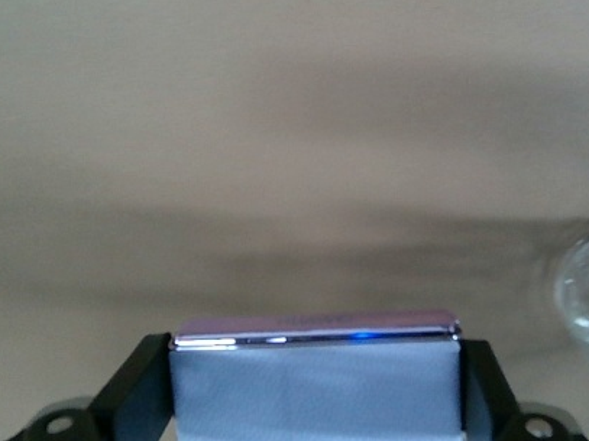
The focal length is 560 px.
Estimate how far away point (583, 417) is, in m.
0.282
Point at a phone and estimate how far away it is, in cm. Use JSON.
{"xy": [316, 405], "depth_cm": 13.8}
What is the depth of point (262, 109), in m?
0.221
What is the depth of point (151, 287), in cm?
23.8
